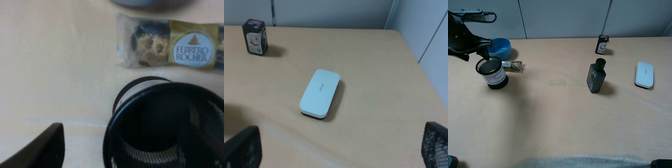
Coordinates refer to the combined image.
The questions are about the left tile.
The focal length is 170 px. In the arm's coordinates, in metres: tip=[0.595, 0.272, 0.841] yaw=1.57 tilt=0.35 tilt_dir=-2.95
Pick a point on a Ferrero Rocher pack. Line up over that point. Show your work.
Ferrero Rocher pack: at (168, 50)
Going straight down, the gripper lands at: (119, 107)
Gap right in the picture ≈ 0.046 m
Gap up in the picture ≈ 0.063 m
Picture right, in the arm's axes = (cos(yaw), sin(yaw)) = (cos(1.57), sin(1.57)) = (0.001, 1.000)
Picture up, in the arm's axes = (-sin(yaw), cos(yaw)) = (-1.000, 0.001)
Move = gap right * picture right + gap up * picture up = 0.046 * (0.001, 1.000) + 0.063 * (-1.000, 0.001) = (-0.063, 0.046) m
Target = tip + move = (0.595, 0.272) + (-0.063, 0.046) = (0.532, 0.318) m
Distance to move = sqrt((-0.063)^2 + 0.046^2) = 0.078 m
Lined up before the move (within 0.02 m)? 0.078 >= 0.02, so no
